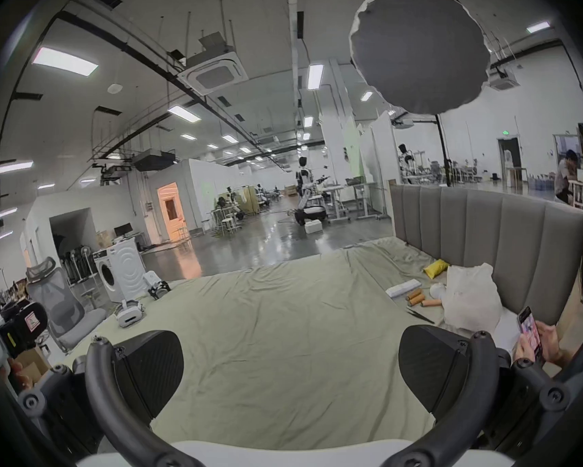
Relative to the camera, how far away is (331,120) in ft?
18.175

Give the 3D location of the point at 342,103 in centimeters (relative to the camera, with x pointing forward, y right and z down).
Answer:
(531.9, 167.4, -425.7)

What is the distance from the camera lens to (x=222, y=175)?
754.4 centimetres

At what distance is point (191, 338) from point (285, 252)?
7.959ft

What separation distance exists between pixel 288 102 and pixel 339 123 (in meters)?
2.759

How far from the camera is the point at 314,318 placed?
658mm

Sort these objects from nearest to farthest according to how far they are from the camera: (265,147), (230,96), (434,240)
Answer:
(434,240)
(230,96)
(265,147)

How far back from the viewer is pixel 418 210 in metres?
0.852

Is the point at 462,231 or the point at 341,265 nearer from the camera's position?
the point at 462,231

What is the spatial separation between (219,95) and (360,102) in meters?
5.607

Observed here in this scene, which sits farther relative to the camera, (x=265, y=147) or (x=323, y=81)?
(x=265, y=147)

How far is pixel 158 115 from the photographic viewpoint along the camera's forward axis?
4.905 metres

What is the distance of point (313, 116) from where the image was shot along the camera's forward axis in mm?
6626

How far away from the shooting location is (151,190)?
6634 mm

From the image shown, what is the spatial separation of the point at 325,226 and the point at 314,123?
532.0 cm

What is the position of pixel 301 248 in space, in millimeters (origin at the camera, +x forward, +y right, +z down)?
(3047, 153, 239)

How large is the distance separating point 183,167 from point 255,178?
2.928 m

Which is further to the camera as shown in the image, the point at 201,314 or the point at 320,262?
the point at 320,262

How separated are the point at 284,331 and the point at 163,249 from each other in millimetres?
6795

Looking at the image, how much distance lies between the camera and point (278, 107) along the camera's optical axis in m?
6.975

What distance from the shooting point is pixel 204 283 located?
1.174m

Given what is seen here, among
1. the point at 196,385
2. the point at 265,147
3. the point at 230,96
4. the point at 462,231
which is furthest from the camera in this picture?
the point at 265,147

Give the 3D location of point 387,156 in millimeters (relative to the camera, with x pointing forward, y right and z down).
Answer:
(2684, 1514, -1217)
